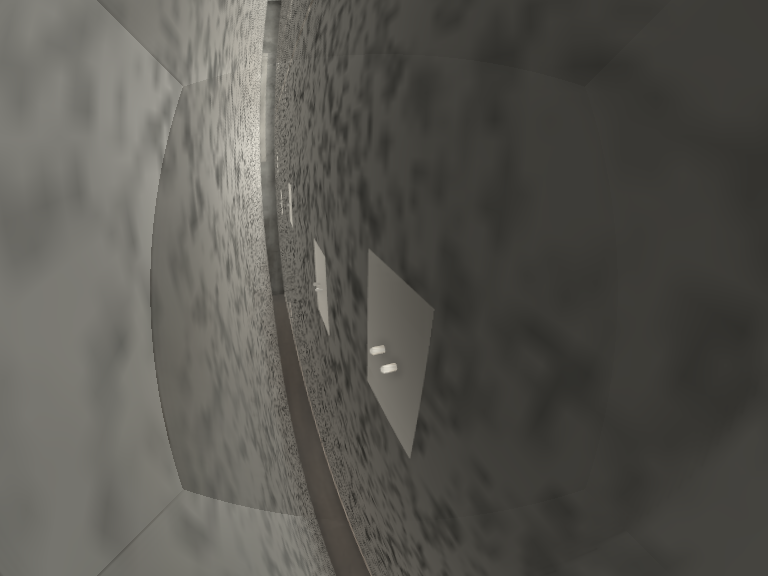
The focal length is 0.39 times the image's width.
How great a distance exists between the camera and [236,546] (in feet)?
0.290

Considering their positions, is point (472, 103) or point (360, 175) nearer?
point (472, 103)

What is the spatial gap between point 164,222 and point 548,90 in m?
0.144

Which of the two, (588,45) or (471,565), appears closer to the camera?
(588,45)

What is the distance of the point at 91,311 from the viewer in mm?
46

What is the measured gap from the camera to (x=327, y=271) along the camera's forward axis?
0.346 metres

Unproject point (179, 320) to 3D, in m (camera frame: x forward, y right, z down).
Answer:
(0.112, -0.092, 0.015)

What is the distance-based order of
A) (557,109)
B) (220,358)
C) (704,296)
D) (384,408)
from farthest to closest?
(384,408)
(220,358)
(557,109)
(704,296)

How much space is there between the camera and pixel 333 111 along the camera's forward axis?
23.8 centimetres

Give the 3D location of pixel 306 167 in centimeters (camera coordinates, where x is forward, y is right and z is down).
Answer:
(42.3, -12.0, -18.6)

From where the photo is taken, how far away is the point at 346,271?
258 millimetres

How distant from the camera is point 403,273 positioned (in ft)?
0.485

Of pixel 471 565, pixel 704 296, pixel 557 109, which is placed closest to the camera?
pixel 704 296

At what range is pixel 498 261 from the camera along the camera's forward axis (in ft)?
0.274

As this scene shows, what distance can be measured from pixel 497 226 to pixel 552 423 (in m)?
0.059

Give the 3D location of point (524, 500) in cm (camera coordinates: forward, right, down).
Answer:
(7.6, 4.8, 7.3)

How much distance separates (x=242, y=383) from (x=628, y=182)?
0.966ft

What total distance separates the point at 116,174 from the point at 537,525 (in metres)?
0.174

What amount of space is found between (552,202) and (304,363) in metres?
1.184

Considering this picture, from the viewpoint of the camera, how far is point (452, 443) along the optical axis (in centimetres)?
12.1

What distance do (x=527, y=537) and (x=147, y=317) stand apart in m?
0.155

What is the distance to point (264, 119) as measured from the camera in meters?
1.799
